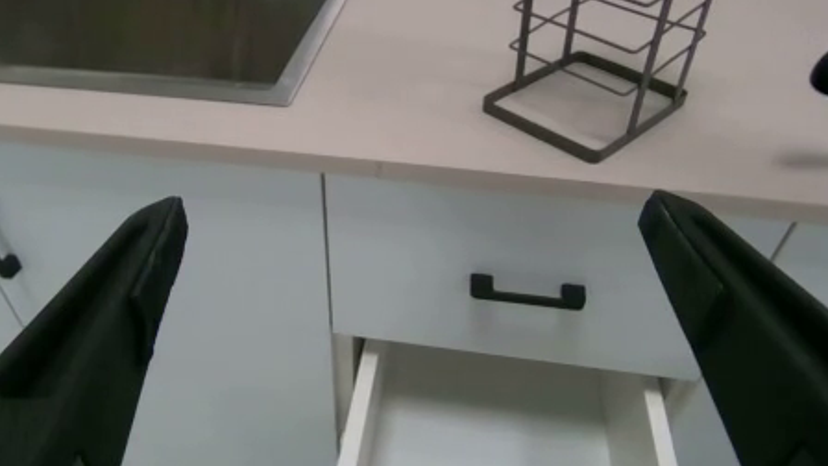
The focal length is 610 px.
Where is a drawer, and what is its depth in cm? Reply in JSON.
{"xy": [514, 448], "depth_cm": 73.2}
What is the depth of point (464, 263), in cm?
54.4
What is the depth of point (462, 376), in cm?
80.0
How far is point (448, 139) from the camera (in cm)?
49.2
